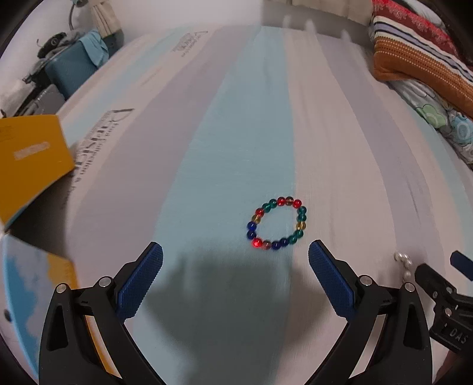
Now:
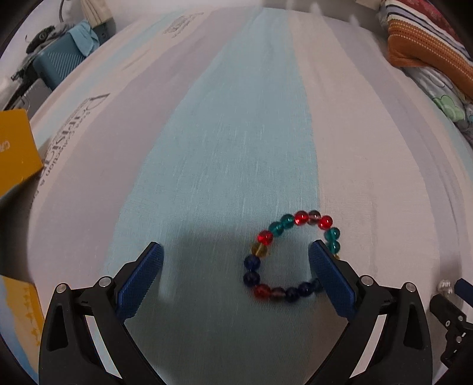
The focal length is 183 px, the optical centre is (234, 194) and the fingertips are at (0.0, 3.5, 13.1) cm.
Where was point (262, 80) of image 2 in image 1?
[259, 103]
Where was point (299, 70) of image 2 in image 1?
[289, 91]
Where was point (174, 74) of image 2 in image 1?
[190, 95]
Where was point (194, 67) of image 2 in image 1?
[206, 89]
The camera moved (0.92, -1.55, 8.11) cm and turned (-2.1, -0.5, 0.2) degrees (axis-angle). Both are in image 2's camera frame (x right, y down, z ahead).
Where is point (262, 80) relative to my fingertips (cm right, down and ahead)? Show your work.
Same point in image 1: (259, 103)
Lens distortion: too large to triangulate
Depth ≈ 20.1 cm
Right of the camera ≈ 3.5 cm
Down from the camera ≈ -14.8 cm
Offset = (right, down, depth) − fingertips = (3.5, -14.8, 20.1) − (0.0, 3.5, 13.1) = (3.5, -18.3, 7.0) cm
Between the fingers? no
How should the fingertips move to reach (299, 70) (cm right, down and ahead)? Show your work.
Same point in image 1: (289, 91)
Lens distortion: too large to triangulate
Depth ≈ 21.7 cm
Right of the camera ≈ 9.9 cm
Down from the camera ≈ -18.9 cm
Offset = (right, down, depth) − fingertips = (9.9, -18.9, 21.7) − (0.0, 3.5, 13.1) = (9.9, -22.4, 8.6) cm
Between the fingers? no
